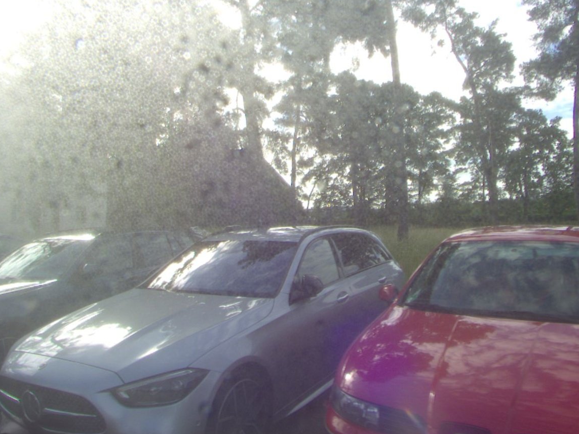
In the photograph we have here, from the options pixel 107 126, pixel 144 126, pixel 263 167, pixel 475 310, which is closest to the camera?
pixel 475 310

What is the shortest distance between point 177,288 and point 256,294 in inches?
29.5

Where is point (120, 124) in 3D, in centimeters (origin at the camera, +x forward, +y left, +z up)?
(1006, 343, 181)

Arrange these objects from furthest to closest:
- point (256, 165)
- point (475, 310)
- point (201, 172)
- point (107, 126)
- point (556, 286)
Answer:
point (256, 165)
point (201, 172)
point (107, 126)
point (556, 286)
point (475, 310)

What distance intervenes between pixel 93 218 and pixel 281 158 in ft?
186

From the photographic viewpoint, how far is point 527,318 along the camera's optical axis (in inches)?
178

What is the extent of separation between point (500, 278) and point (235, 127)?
26.5ft

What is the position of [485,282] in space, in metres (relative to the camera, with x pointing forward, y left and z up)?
(4.26, -1.66, -0.54)

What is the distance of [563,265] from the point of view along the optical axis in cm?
392

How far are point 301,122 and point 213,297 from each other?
9.19m

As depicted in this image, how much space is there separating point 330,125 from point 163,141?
14769 millimetres

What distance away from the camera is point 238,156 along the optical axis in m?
13.5

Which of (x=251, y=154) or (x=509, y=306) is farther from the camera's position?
(x=251, y=154)

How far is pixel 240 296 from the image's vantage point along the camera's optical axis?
3.81 m

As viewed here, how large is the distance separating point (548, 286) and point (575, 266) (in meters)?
0.87

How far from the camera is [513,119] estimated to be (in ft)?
169

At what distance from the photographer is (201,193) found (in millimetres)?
10842

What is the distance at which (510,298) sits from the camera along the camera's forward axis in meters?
4.08

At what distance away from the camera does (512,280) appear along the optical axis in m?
4.81

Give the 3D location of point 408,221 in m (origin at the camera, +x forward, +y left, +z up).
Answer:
(23.83, -5.64, -0.22)

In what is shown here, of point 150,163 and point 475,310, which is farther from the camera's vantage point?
point 150,163

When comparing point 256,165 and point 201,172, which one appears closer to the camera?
point 201,172

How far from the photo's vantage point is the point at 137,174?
25255 millimetres
